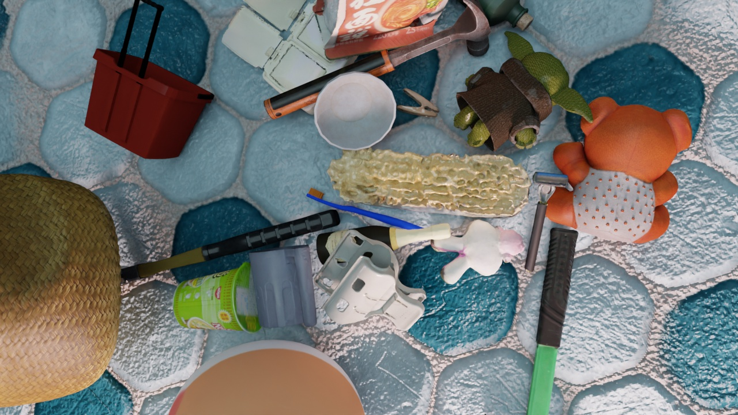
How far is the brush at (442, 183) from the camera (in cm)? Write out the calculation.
Opposite edges: (327, 174), (530, 185)
Real span across the view ≈ 27.7 cm
Span in the image = √((530 − 327)² + (185 − 174)²) = 203 px
Focal length ≈ 530 px
Distance = focal length × real span / span in the image = 530 × 27.7 / 203 = 72.3 cm
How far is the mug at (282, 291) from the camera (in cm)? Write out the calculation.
Opposite edges: (282, 247), (282, 326)
Real span across the view ≈ 10.9 cm
Span in the image = 326 − 247 = 79 px
Distance = focal length × real span / span in the image = 530 × 10.9 / 79 = 73.1 cm
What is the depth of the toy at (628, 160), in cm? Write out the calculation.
Opposite edges: (640, 105), (604, 239)
Real span across the view ≈ 17.7 cm
Span in the image = √((640 − 604)² + (239 − 105)²) = 139 px
Distance = focal length × real span / span in the image = 530 × 17.7 / 139 = 67.5 cm
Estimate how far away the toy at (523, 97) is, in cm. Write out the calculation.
Opposite edges: (453, 117), (593, 117)
Real span across the view ≈ 18.3 cm
Span in the image = 593 − 453 = 140 px
Distance = focal length × real span / span in the image = 530 × 18.3 / 140 = 69.3 cm
